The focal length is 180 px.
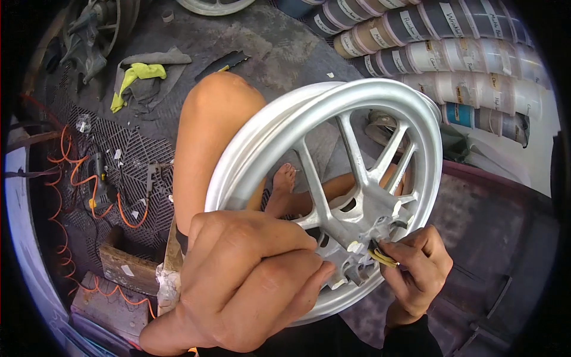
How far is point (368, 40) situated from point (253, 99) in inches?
27.51

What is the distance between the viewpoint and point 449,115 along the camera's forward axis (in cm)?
60.4

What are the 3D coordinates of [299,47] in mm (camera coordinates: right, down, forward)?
(56, -540, 627)

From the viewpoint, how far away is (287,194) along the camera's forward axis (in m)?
0.725

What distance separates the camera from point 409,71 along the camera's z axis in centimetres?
55.5

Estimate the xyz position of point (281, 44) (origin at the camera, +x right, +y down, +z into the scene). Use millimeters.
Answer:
(-19, -533, 602)

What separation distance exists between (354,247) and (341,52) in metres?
0.865

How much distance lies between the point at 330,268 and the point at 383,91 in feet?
0.463

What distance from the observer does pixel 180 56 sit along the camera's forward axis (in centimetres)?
44.4

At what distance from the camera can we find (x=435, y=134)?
0.625ft

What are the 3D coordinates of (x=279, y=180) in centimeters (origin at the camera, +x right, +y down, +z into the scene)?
(-2.9, 1.6, 70.5)

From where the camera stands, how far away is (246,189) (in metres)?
0.114

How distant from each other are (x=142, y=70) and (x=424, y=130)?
667 millimetres

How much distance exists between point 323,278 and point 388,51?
0.863 meters

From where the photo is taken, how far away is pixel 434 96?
1.804ft

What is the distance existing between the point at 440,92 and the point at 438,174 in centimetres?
59.5

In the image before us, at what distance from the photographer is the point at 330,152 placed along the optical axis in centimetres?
78.1

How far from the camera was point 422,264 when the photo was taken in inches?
4.62
